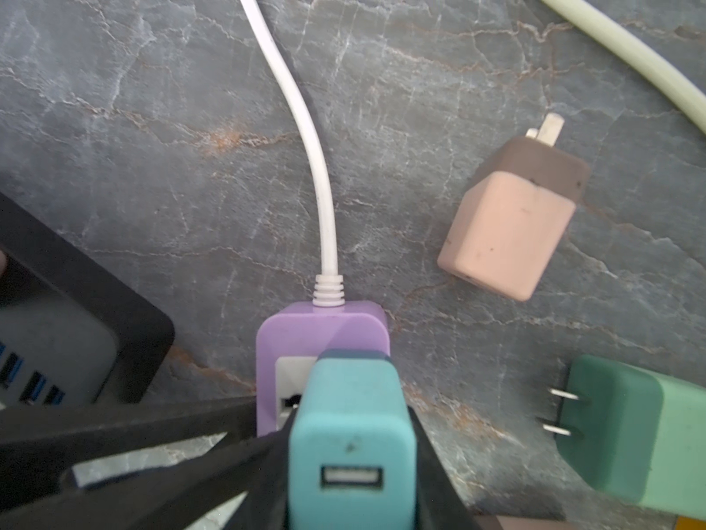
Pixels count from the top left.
### What's the z-distance of the teal plug at (351, 413) from the camera (centimeters)?
6.3

### Distance of point (418, 273) from the lens (centimeters)?
13.5

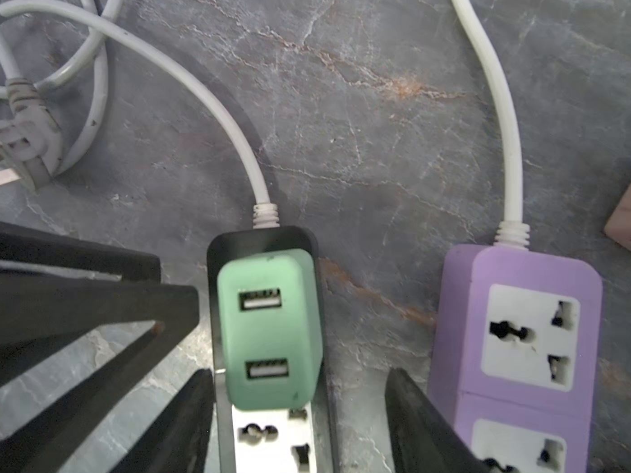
### What's the z-distance of the black power strip at (259, 235) from the camera (centimeters)?
13.5

### Distance of the purple strip at (518, 328) from the lens (centimeters)?
12.9

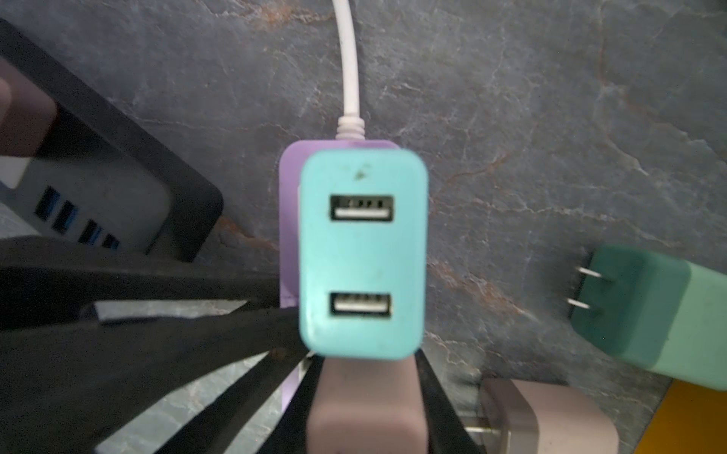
### What's the z-distance of point (459, 267) from the camera (centimeters)?
12.4

### Distance of the mauve plug at (362, 405) from the lens (centimeters)?
5.4

